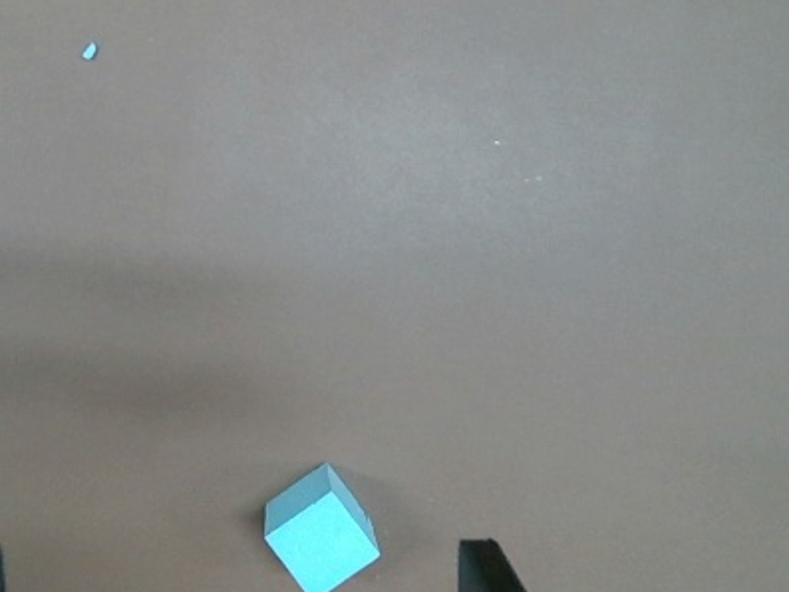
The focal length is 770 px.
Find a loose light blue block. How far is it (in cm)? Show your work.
Pixel: (322, 531)
Endpoints: (287, 487), (350, 576)
Span in pixels = √((350 − 287)² + (576 − 487)²) = 109 px
Real span ≈ 7.8 cm
Distance = focal length × real span / span in pixels = 770 × 7.8 / 109 = 55.1 cm
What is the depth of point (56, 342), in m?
0.580
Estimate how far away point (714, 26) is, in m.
0.554
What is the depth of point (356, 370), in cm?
57.9
